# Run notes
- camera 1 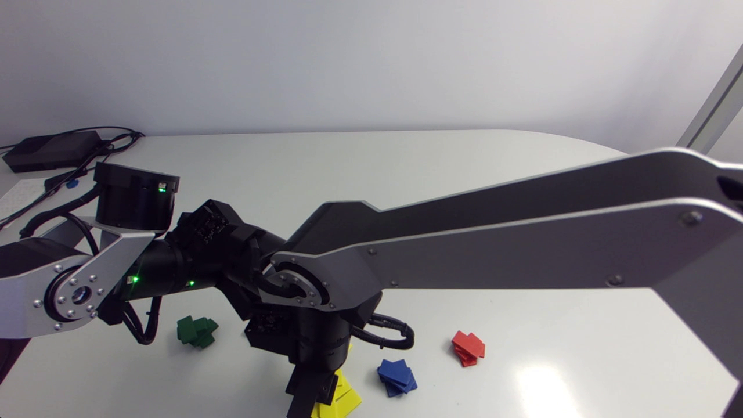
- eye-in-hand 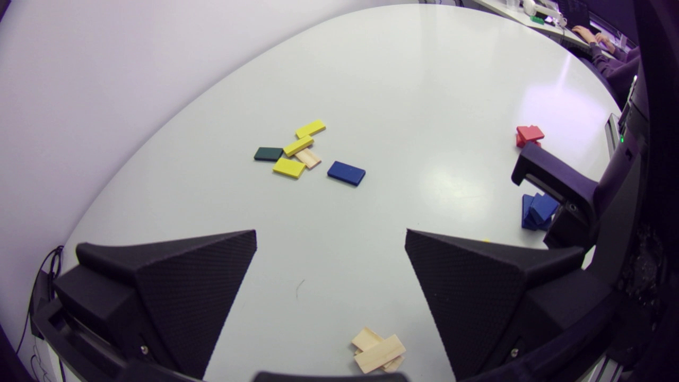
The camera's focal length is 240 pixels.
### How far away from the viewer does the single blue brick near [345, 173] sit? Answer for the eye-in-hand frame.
approx. 28.3 cm

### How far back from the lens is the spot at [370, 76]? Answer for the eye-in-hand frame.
approx. 42.1 cm

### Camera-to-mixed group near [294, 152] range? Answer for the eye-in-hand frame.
approx. 32.1 cm

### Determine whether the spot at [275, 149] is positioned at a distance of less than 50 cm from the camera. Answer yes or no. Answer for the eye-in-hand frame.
yes

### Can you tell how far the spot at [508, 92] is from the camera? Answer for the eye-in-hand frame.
approx. 32.6 cm

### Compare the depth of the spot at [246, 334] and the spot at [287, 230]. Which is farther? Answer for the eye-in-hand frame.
the spot at [287, 230]

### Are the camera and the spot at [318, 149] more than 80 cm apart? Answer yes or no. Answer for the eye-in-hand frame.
no

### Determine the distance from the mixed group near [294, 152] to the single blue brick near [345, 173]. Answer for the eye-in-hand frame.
approx. 8.2 cm

